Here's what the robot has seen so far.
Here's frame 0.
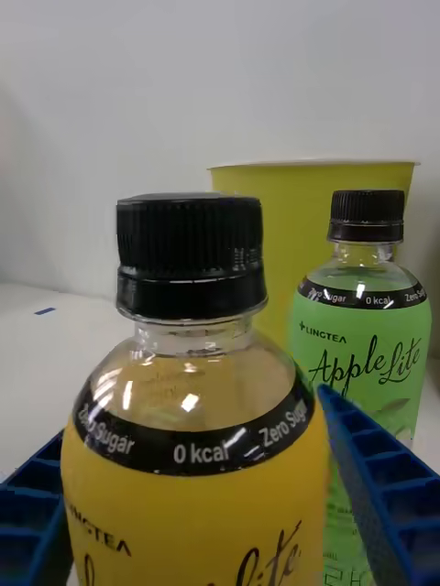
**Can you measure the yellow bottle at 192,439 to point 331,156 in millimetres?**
424 mm

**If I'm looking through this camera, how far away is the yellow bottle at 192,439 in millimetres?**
81 mm

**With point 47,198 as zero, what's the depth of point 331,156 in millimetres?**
-259 mm

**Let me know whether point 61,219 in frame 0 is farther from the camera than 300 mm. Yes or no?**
yes

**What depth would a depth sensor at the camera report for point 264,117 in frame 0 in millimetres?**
451 mm

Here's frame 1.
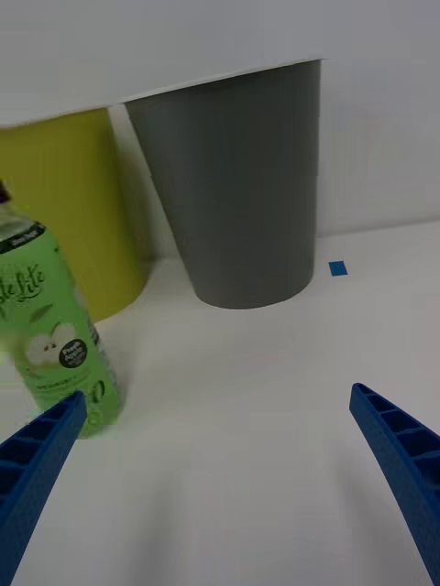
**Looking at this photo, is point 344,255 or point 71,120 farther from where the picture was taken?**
point 344,255

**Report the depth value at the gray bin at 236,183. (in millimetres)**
333 mm

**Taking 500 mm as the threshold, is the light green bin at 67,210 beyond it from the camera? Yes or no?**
no

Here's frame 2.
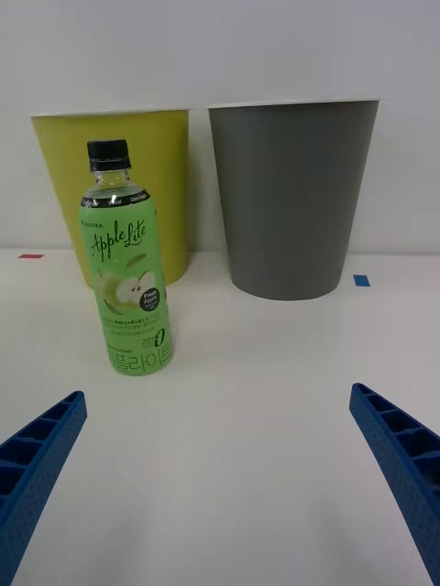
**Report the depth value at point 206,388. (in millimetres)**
328 mm

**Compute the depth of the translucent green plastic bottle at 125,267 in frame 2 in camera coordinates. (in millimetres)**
291 mm

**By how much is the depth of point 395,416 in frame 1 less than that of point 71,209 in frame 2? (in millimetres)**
331 mm

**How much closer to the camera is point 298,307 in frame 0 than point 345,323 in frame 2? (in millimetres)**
252 mm

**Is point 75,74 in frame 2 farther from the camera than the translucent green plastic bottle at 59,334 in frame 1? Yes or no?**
yes

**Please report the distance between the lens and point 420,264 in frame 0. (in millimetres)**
422 mm

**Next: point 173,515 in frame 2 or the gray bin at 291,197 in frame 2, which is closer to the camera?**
point 173,515 in frame 2

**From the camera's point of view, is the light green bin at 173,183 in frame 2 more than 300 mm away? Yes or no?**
yes

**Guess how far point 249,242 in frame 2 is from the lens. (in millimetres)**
449 mm

